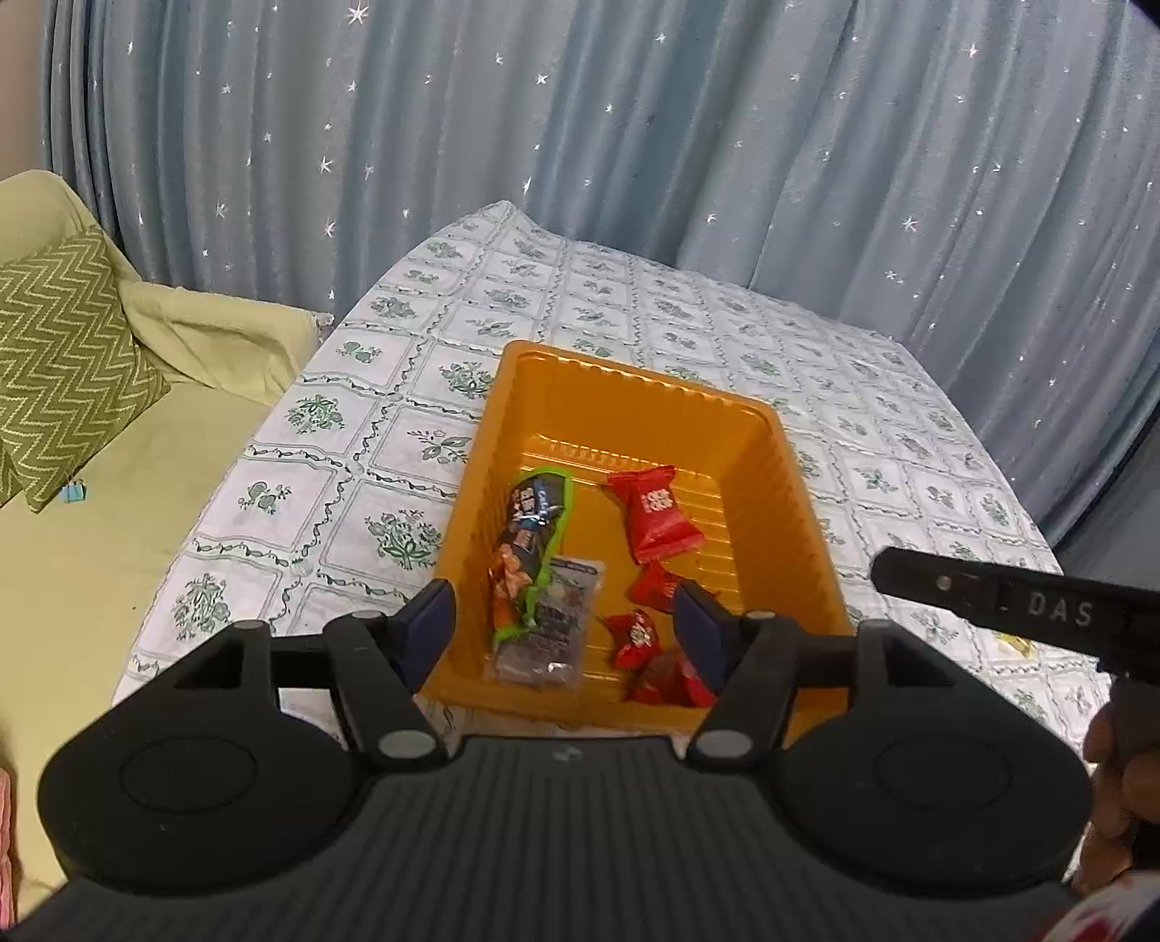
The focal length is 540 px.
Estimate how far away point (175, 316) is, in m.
0.80
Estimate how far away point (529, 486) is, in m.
0.32
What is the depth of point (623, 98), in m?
0.70
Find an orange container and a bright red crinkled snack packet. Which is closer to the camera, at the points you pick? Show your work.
Orange container: at (589, 417), depth ≈ 40.9 cm
Bright red crinkled snack packet: at (662, 531), depth ≈ 34.3 cm
Comparison: 34.3 < 40.9
Answer: bright red crinkled snack packet
